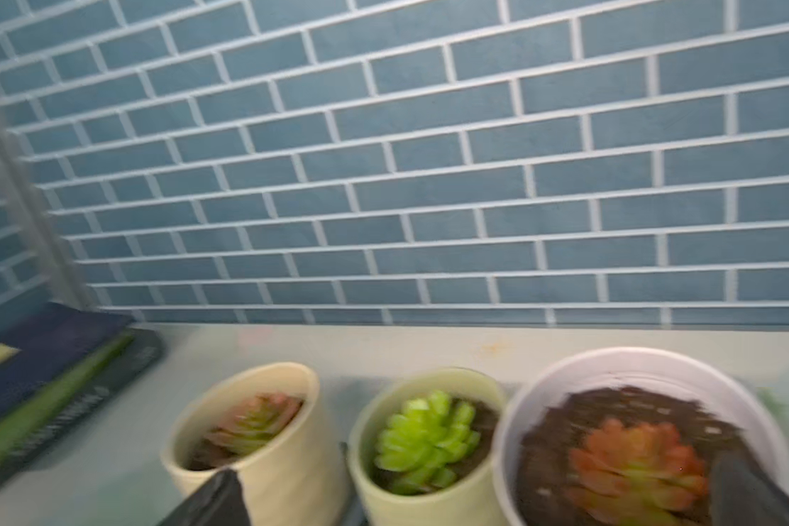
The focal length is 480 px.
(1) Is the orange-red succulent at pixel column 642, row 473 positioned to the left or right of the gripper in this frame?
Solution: right
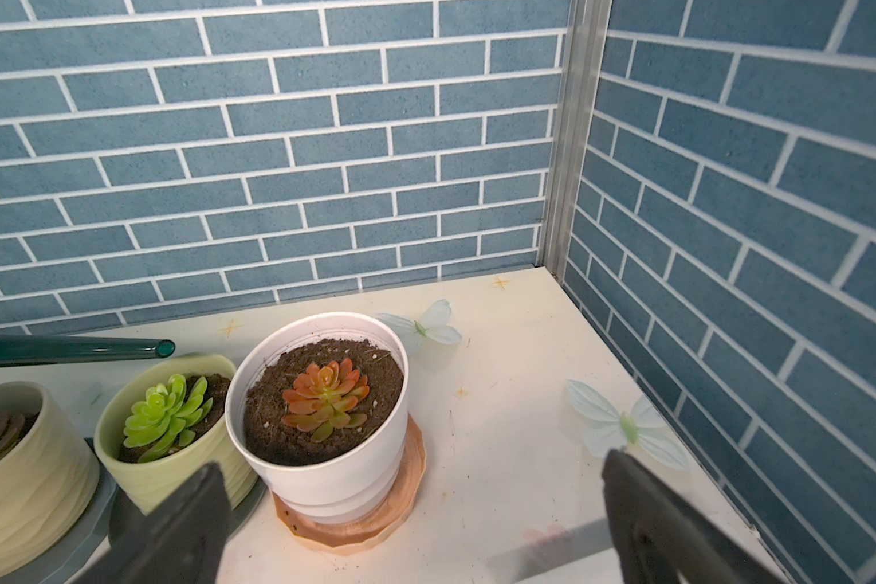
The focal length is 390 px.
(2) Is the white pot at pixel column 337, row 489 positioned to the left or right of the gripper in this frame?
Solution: left
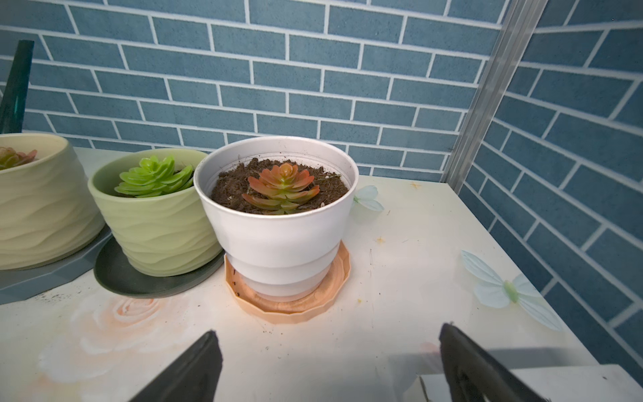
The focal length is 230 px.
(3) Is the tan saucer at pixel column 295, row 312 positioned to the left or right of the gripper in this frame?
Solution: left
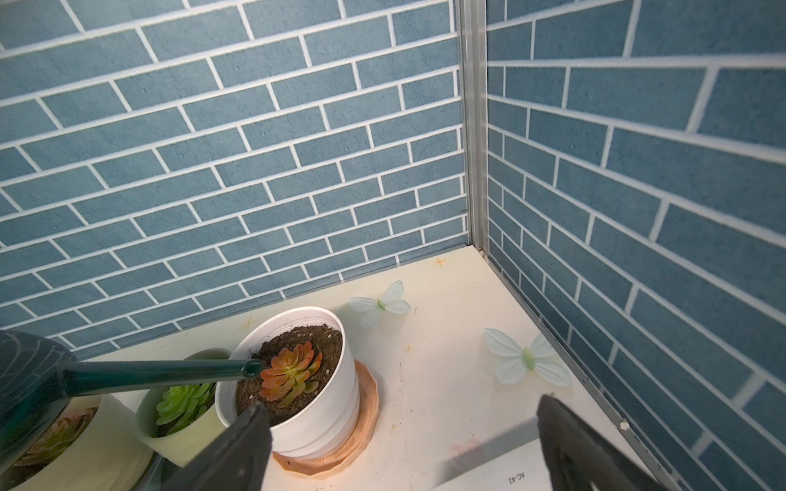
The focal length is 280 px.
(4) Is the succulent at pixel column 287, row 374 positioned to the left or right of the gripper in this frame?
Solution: left
